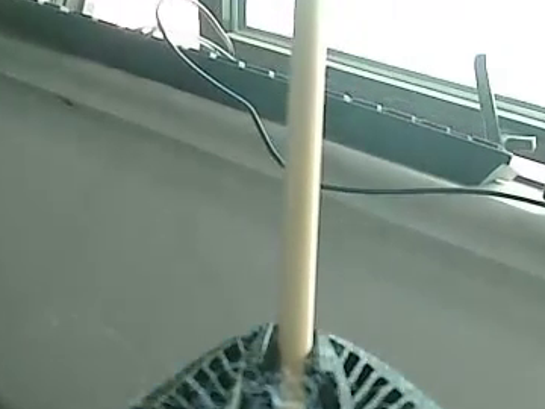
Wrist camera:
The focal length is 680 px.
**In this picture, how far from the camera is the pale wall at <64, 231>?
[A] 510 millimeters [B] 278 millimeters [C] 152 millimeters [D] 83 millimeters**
A

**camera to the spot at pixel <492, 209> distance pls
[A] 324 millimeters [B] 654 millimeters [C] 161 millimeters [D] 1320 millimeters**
A

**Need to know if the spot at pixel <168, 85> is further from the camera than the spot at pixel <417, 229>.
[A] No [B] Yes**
B

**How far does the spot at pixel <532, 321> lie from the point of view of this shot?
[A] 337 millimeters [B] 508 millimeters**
A

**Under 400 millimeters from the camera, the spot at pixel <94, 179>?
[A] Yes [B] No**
B

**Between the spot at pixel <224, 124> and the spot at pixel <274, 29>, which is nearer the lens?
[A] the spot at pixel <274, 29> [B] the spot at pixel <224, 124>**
B

